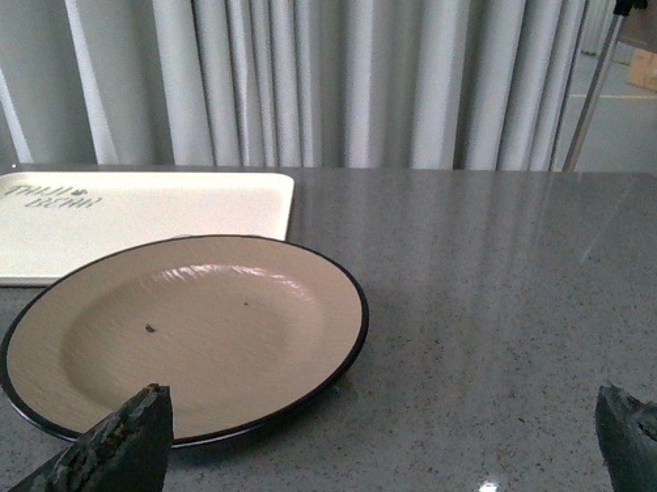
How far does the TCP still need to travel forward to reach the level of the plate @ <244, 323>? (in inches)
9.1 in

Which side of the fingers is the plate @ <244, 323> on, and how far over? (in inches)
left: 2.7 in

